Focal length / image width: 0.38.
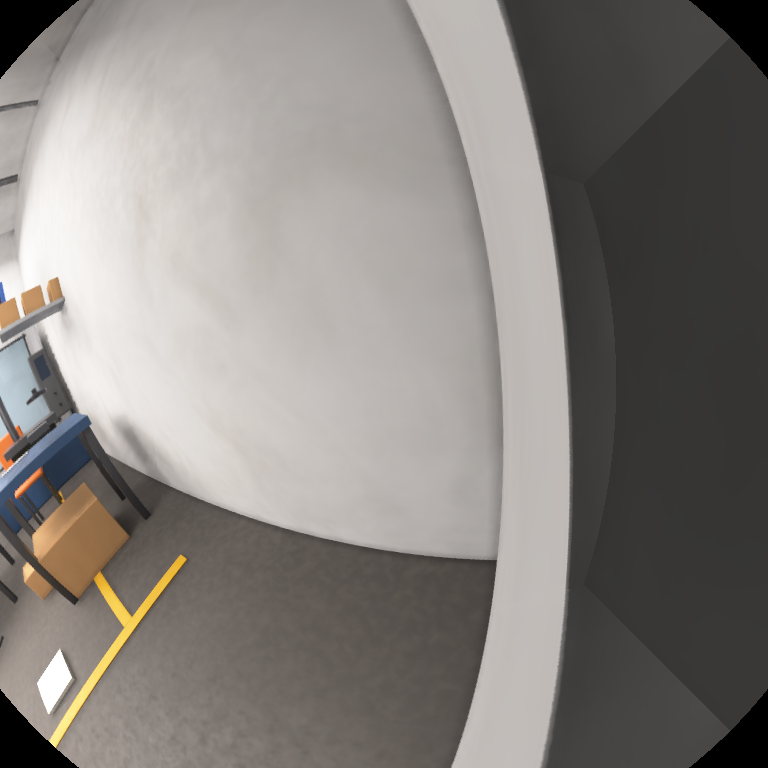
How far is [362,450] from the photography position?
77.0cm

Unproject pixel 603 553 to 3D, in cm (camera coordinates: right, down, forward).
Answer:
(25.6, 19.8, 23.7)

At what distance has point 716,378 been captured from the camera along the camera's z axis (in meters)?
0.087

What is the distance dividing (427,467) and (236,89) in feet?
3.481

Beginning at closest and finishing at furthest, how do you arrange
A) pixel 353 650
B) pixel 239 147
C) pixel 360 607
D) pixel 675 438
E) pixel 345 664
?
pixel 675 438, pixel 239 147, pixel 345 664, pixel 353 650, pixel 360 607

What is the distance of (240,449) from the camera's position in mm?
986

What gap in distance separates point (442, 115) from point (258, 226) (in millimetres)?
437

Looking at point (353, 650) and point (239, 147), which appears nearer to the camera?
point (239, 147)

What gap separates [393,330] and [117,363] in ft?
4.988

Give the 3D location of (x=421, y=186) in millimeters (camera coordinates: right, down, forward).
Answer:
(64, -336, 423)

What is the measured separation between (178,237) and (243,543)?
4.235 ft

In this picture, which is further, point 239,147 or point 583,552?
point 239,147

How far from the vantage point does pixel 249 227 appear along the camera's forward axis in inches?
21.72

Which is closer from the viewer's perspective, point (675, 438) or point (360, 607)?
point (675, 438)

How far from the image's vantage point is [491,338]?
0.520 metres

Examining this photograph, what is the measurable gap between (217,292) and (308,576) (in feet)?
3.437

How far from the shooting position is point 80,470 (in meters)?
2.183

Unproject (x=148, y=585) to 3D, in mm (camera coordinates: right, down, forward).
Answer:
(-1192, 1020, 903)

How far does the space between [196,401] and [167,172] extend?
79.1 cm

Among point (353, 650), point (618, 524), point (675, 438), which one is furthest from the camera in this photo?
point (353, 650)

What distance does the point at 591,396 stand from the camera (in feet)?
1.110

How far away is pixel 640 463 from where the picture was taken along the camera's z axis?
18.5cm

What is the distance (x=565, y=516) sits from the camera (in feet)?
0.050
